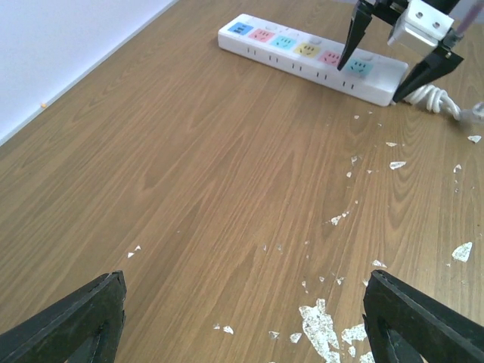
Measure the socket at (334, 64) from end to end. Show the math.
Physical span ≈ 30.0 cm
Edges: (222, 27), (398, 86)
Apparent span = sqrt((398 - 222)^2 + (86 - 27)^2) = 186 px
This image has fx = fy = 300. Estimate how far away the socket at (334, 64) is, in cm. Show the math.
Distance from the camera = focal length * physical span / apparent span = 300 * 30.0 / 186 = 48.4 cm
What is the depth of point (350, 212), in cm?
32.2
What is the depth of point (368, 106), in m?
0.423
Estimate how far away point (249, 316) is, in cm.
26.4
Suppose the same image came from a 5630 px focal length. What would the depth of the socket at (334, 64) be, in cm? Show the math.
Distance from the camera = focal length * physical span / apparent span = 5630 * 30.0 / 186 = 908.1 cm
